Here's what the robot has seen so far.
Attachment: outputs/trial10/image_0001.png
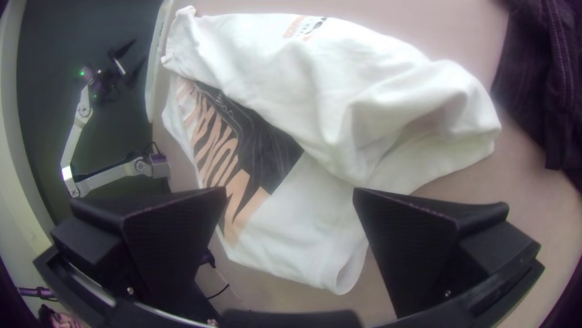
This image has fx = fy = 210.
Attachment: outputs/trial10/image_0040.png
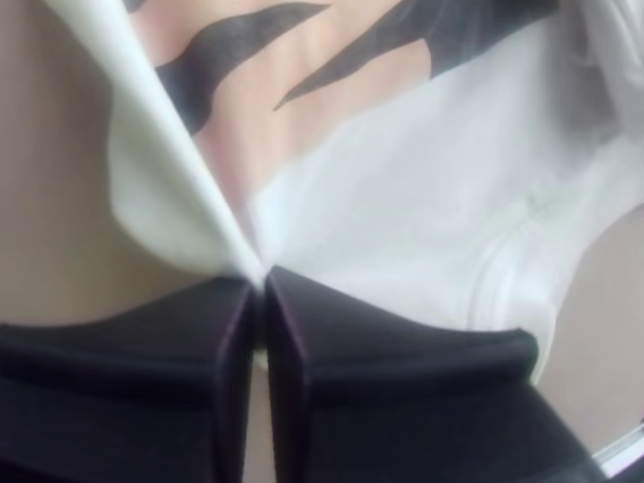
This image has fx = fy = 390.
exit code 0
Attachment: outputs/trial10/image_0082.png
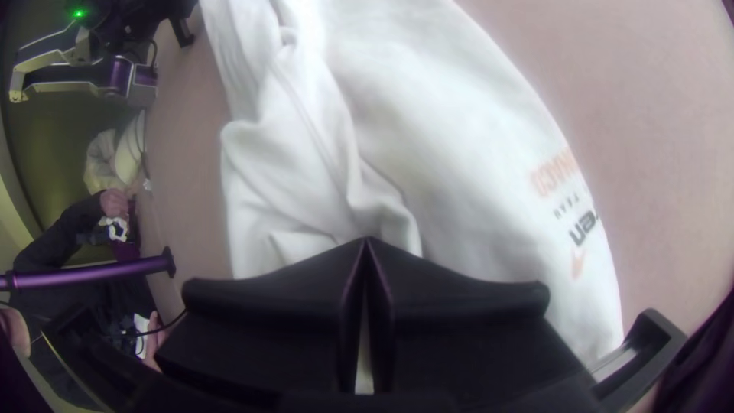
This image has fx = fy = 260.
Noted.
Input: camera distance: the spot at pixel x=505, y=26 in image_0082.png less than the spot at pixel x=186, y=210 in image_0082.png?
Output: yes
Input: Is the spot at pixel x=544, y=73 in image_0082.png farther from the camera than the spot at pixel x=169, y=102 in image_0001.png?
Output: no
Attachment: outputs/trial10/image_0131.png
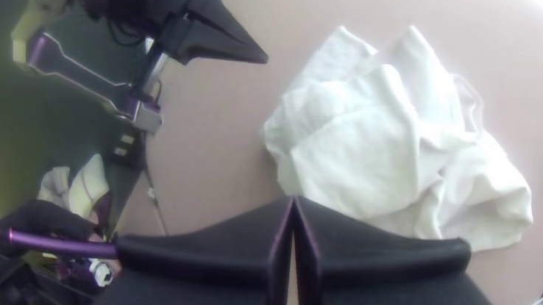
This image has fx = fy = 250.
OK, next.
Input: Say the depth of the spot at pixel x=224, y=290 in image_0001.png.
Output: ~44 centimetres
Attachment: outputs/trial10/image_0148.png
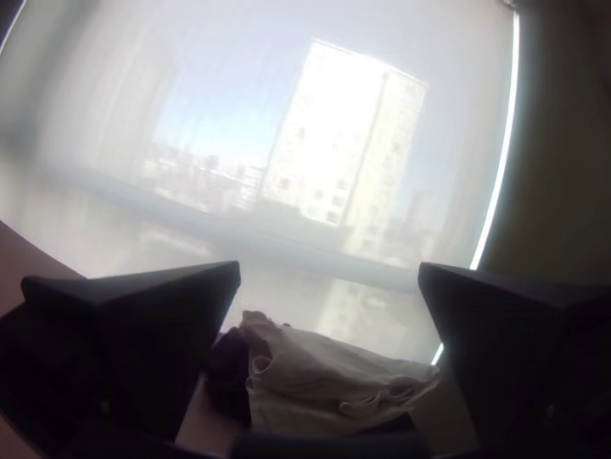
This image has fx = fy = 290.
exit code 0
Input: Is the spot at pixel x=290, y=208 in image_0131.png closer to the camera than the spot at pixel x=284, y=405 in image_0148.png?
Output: yes
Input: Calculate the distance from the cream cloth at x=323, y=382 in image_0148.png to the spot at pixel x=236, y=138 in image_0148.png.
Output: ~52 centimetres
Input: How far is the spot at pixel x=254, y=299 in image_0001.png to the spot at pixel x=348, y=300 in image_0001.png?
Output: ~25 centimetres
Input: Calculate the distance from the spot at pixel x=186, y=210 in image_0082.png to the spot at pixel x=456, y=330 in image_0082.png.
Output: ~33 centimetres
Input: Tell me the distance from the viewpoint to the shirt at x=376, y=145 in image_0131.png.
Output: ~15 centimetres
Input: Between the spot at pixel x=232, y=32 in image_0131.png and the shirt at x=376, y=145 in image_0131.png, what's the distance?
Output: ~15 centimetres
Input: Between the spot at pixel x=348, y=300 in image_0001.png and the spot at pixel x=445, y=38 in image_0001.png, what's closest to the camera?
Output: the spot at pixel x=445, y=38 in image_0001.png
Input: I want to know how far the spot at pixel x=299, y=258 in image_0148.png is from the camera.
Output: ~67 centimetres
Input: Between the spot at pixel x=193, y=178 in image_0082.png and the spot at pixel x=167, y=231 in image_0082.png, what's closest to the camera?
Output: the spot at pixel x=193, y=178 in image_0082.png
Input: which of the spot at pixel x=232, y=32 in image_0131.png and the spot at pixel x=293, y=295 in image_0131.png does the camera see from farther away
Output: the spot at pixel x=293, y=295 in image_0131.png
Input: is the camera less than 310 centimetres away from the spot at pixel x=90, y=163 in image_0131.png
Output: yes
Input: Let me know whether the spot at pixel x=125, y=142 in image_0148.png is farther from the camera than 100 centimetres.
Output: no
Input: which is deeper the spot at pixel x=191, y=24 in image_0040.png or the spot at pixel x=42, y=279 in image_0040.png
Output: the spot at pixel x=42, y=279 in image_0040.png
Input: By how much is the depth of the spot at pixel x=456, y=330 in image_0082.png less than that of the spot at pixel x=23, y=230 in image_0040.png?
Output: 10 centimetres
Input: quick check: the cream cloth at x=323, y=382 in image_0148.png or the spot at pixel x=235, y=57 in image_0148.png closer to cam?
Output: the cream cloth at x=323, y=382 in image_0148.png
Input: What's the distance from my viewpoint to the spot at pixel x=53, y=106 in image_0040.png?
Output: ~13 centimetres
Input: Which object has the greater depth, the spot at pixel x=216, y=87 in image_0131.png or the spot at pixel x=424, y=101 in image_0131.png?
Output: the spot at pixel x=216, y=87 in image_0131.png
